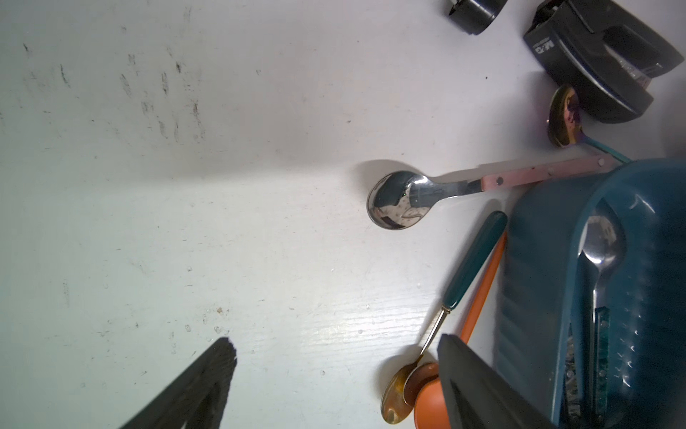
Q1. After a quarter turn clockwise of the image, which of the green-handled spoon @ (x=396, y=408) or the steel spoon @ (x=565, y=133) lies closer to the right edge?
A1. the steel spoon

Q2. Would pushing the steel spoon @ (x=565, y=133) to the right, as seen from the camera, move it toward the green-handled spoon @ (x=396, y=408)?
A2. no

